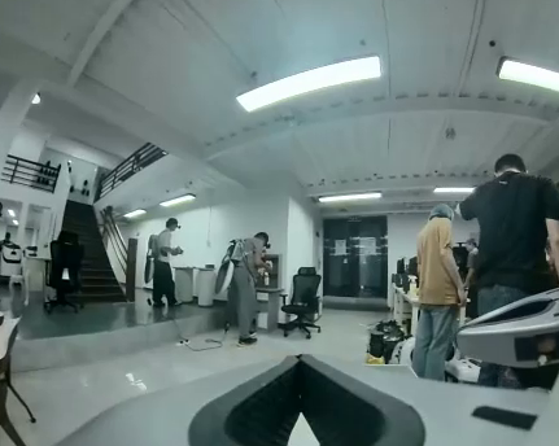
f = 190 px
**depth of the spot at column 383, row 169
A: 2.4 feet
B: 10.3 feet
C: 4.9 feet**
B: 10.3 feet

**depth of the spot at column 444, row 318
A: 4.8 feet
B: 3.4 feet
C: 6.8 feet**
B: 3.4 feet

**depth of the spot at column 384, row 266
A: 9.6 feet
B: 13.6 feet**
B: 13.6 feet

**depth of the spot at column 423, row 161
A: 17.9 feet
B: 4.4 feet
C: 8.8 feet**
C: 8.8 feet

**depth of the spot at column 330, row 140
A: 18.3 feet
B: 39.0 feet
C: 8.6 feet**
C: 8.6 feet

